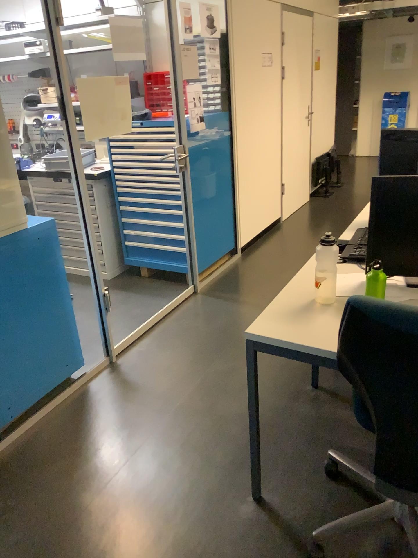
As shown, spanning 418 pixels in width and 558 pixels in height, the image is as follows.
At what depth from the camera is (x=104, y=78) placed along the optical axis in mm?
2418

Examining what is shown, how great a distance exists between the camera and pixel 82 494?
1834 millimetres

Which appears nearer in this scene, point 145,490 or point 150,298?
point 145,490

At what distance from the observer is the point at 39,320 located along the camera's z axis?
7.42ft

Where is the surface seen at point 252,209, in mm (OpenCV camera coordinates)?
(416, -595, 4320)

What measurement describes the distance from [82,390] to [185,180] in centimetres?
157

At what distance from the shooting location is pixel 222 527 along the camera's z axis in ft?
5.45

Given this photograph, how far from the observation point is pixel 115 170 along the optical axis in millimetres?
3656

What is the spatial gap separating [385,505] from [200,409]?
3.22 ft

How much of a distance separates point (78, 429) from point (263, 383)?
3.07 feet

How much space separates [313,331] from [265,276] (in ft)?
7.43

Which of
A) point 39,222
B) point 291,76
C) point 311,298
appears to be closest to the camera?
point 311,298

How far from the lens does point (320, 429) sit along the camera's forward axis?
81.8 inches

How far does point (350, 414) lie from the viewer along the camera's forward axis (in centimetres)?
213

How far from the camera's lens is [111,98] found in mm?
2465

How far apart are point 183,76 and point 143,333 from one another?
1710mm

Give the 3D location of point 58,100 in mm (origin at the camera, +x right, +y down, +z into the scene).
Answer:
(-688, -795, 2129)

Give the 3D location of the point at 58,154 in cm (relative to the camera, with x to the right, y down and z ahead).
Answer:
(-122, -96, 378)

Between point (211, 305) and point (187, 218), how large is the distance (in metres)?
0.66

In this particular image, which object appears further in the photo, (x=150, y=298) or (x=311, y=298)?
(x=150, y=298)

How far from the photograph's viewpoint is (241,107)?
3.84 meters

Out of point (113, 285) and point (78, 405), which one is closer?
point (78, 405)

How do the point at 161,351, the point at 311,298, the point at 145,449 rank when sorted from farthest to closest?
the point at 161,351 → the point at 145,449 → the point at 311,298
